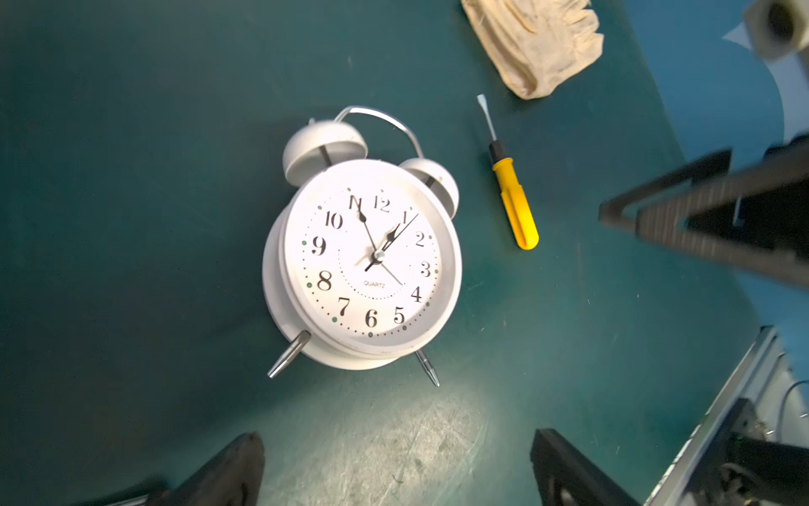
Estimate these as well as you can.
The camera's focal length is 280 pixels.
* **fingers closest to the alarm at (367,263) or the beige glove at (539,43):** The alarm.
